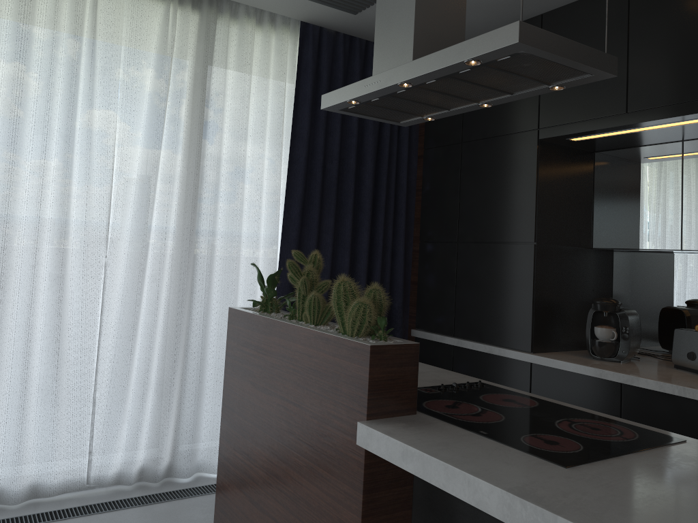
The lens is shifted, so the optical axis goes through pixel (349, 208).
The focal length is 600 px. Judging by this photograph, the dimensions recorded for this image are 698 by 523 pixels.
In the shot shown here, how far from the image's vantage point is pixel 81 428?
287 centimetres

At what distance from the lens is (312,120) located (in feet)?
11.8

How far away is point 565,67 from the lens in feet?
5.91

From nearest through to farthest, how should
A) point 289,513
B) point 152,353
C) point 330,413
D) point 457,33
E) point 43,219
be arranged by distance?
point 330,413 < point 289,513 < point 457,33 < point 43,219 < point 152,353

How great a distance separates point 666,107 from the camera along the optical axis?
8.49 ft

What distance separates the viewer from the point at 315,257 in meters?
2.21

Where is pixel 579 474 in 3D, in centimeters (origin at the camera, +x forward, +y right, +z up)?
(131, 50, -58)

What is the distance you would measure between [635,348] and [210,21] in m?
2.77

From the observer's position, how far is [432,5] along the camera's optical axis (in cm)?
221

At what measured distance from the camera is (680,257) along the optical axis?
3.15 meters

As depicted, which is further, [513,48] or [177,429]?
[177,429]

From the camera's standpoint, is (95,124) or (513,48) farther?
(95,124)

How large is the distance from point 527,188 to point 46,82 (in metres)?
2.45

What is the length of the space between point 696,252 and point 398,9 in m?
1.97

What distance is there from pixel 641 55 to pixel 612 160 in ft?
2.46

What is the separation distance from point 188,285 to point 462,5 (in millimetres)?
1931

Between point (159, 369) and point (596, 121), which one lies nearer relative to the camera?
point (596, 121)

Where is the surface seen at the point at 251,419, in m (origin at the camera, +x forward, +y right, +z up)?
(2.25, -0.37, -0.79)

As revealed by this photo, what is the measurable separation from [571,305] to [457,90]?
66.5 inches

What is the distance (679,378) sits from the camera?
2.57 meters

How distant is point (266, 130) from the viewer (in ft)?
11.3

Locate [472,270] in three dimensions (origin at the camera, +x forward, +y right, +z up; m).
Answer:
(3.47, 0.71, -0.36)

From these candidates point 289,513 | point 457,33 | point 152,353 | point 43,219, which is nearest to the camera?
point 289,513
